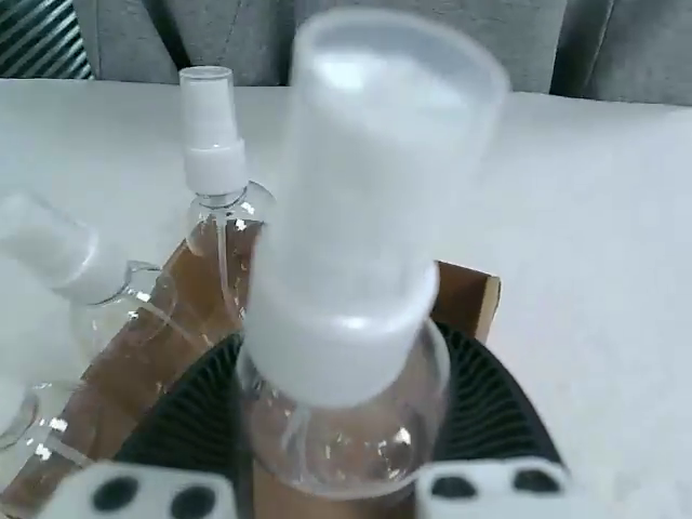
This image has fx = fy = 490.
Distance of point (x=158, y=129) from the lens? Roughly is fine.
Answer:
38 centimeters
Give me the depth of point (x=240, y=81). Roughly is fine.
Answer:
44 centimeters
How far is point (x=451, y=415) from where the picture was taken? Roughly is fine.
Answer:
10 centimeters
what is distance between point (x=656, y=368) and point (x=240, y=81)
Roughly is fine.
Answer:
39 centimeters
